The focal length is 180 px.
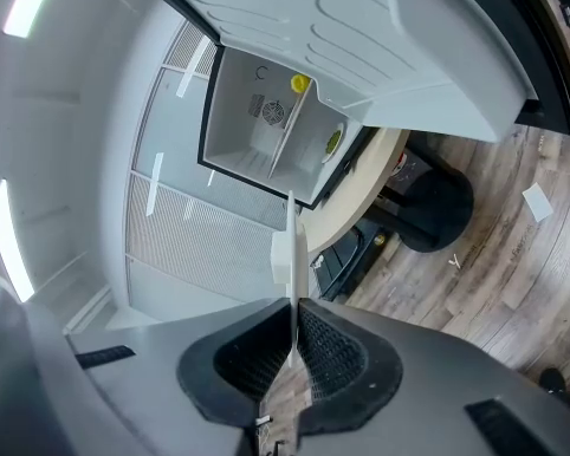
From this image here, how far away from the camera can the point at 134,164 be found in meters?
1.531

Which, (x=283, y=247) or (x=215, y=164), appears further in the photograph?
(x=215, y=164)

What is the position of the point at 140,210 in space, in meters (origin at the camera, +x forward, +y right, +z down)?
(1.739, -1.657, -0.168)

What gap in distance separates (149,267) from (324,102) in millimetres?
2654

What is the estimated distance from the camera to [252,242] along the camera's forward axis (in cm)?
184.8

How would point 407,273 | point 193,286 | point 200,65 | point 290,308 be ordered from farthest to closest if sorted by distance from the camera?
point 193,286 > point 200,65 > point 407,273 > point 290,308

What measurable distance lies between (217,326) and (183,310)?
2.909 metres

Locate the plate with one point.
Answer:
(293,256)

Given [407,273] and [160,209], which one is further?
[160,209]

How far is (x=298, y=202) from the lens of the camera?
64.1 cm

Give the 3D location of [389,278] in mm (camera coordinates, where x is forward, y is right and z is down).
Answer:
(1072, 694, 347)

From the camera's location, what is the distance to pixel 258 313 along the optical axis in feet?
0.289

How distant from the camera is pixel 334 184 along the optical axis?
58.7 centimetres

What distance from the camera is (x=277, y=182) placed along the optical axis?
63.3cm

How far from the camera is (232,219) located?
1746 mm

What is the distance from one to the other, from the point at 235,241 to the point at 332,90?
171.5 centimetres

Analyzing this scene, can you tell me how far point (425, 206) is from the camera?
91.5 centimetres

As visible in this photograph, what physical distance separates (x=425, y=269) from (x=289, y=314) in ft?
3.568
